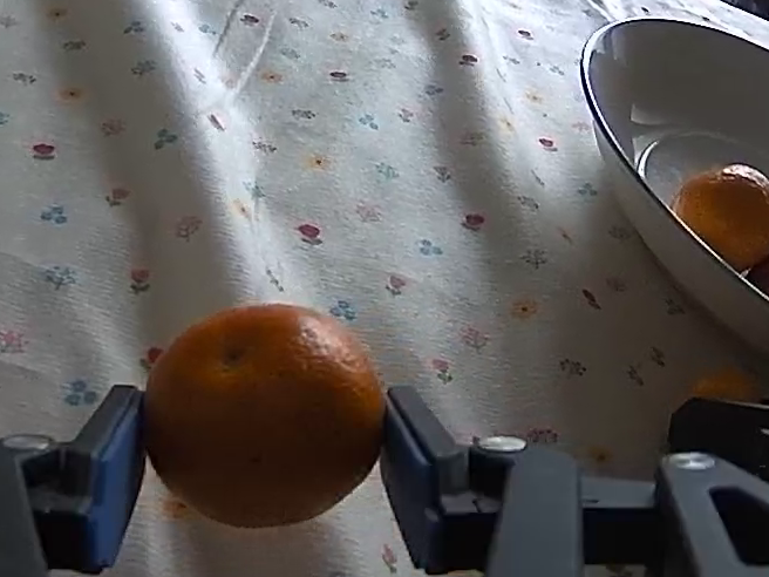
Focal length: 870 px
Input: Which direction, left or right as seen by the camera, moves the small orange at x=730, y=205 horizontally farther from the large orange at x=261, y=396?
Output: right
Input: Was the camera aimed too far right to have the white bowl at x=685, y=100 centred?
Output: no
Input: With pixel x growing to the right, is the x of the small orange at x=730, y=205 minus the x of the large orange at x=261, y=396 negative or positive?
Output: positive
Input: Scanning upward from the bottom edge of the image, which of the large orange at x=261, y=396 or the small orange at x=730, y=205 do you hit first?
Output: the large orange
